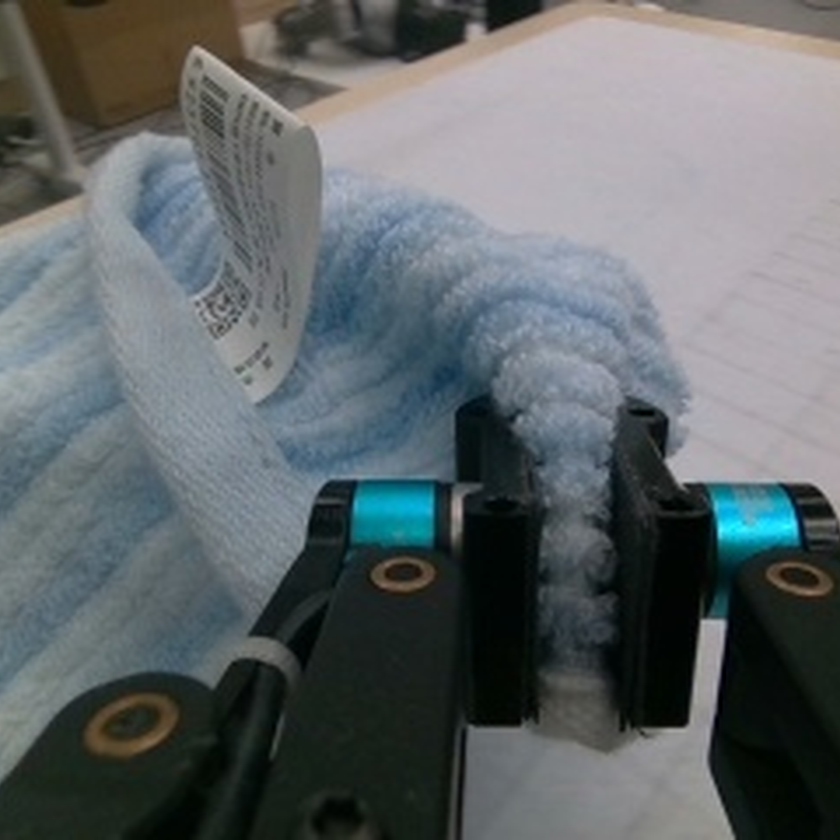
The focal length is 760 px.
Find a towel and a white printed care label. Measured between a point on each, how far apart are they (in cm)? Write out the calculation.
Towel: pixel (29, 488), depth ~ 16.1 cm
White printed care label: pixel (253, 145), depth ~ 15.1 cm
Gap in the image plane ~ 8.6 cm
Depth gap = 16.1 - 15.1 = 1.0 cm
Distance = sqrt(gap in the image plane**2 + depth gap**2) = sqrt(8.6**2 + 1.0**2) = 8.7 cm
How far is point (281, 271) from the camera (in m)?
0.17
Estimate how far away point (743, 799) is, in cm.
7.3
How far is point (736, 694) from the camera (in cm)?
7.3
